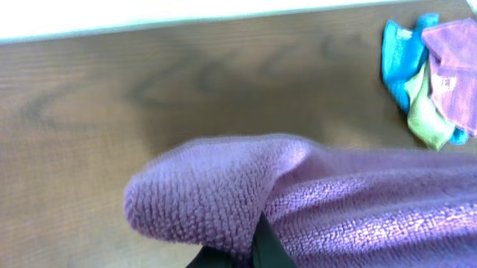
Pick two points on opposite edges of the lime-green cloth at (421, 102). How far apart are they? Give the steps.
Real size ≈ 13.9 cm
Edges: (411, 78), (440, 147)
Size in the image = √((440 - 411)² + (147 - 78)²) = 75 px
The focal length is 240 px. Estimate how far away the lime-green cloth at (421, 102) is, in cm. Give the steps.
Distance = focal length × real size / size in the image = 240 × 13.9 / 75 = 44.5 cm
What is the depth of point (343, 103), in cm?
42.1
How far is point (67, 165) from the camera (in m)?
0.277
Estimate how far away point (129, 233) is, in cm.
27.8
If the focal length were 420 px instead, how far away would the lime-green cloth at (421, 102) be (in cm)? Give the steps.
Distance = focal length × real size / size in the image = 420 × 13.9 / 75 = 77.8 cm
